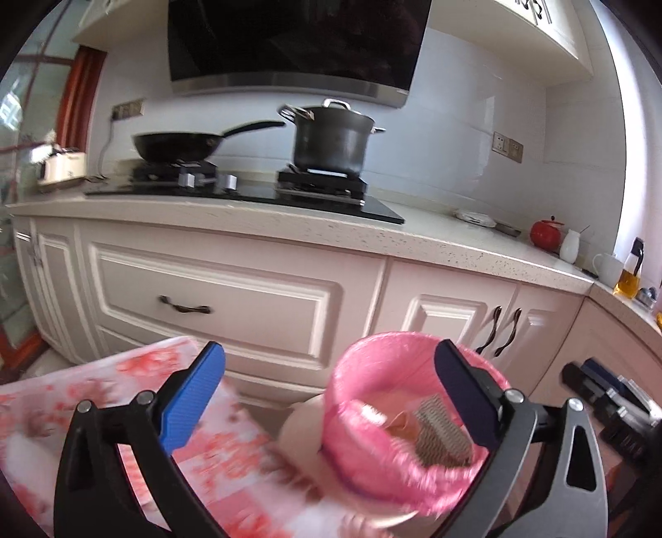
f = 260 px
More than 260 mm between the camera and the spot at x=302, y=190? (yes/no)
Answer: Yes
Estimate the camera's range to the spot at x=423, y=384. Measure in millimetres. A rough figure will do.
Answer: 370 mm
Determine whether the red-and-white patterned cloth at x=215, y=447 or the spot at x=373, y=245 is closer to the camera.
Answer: The red-and-white patterned cloth at x=215, y=447
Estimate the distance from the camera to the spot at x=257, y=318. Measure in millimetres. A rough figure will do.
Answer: 466 mm
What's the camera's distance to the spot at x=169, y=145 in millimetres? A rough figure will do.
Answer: 525 mm
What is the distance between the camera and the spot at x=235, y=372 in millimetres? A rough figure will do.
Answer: 530 mm
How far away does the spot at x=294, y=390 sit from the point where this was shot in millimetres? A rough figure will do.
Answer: 530 mm
